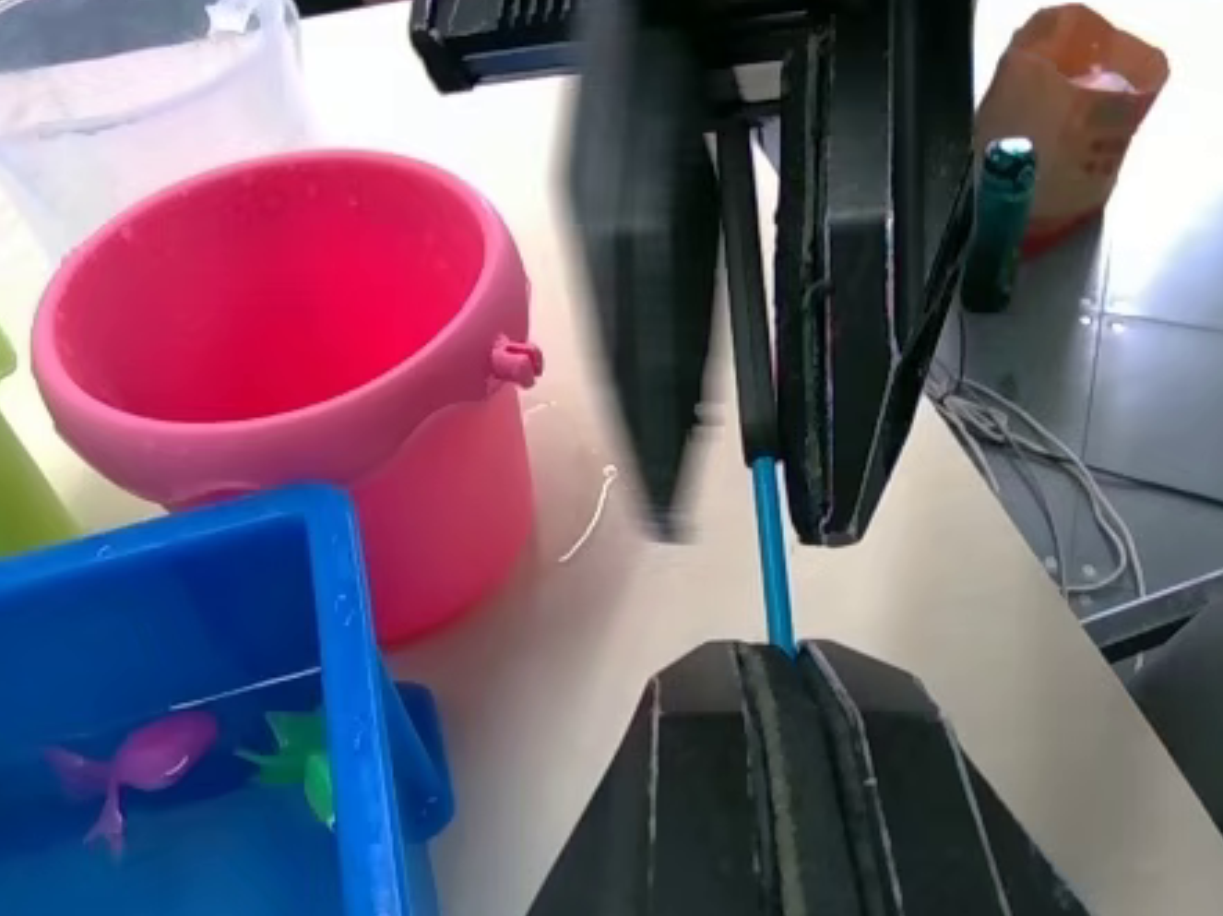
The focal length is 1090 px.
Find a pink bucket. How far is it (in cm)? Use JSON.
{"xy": [291, 352], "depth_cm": 30.9}
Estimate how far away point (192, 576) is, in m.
0.222
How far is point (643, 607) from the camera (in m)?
0.300
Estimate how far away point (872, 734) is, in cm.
7.3
